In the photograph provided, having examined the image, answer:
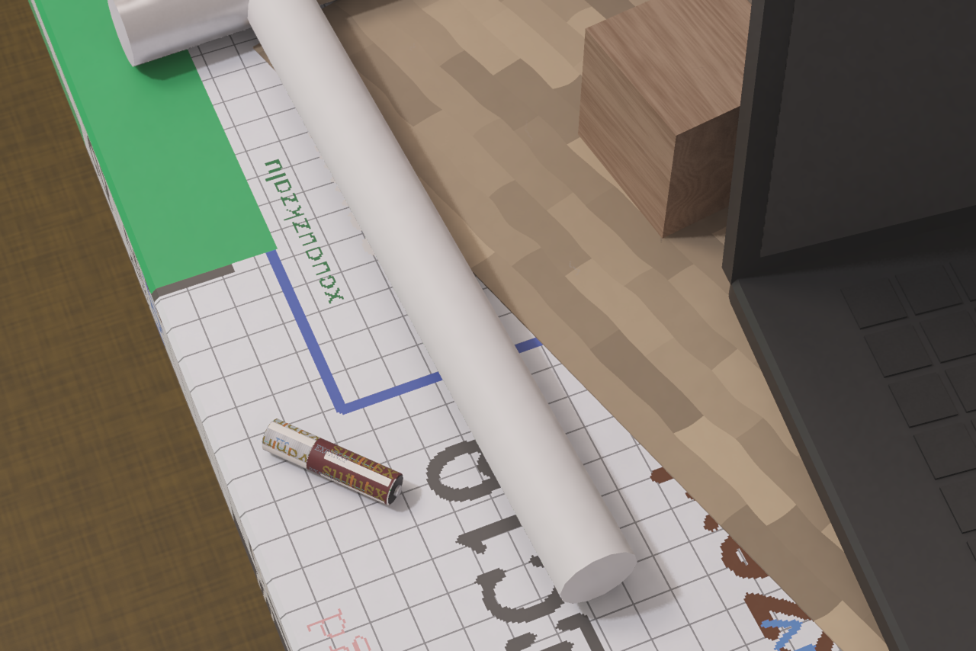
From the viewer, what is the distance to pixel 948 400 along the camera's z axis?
1.913ft

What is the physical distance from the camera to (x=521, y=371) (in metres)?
0.576

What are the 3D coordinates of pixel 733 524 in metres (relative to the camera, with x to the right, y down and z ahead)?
(0.074, 0.060, 0.573)

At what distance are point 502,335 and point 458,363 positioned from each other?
0.017m

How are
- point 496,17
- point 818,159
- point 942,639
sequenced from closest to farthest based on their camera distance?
point 942,639, point 818,159, point 496,17

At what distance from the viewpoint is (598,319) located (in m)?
0.616

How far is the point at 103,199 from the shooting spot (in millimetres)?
1734

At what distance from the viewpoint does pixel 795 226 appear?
23.55 inches

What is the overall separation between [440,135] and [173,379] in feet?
3.286

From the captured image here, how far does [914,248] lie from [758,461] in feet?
0.305

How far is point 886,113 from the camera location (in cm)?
57.0

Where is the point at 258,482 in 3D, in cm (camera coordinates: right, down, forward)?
(-7.0, 4.8, 58.1)

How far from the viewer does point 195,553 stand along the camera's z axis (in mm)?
1528

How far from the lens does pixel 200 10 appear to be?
2.177 ft

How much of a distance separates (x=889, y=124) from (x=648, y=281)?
0.317ft

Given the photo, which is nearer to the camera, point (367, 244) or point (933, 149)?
point (933, 149)

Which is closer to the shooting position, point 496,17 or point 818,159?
point 818,159
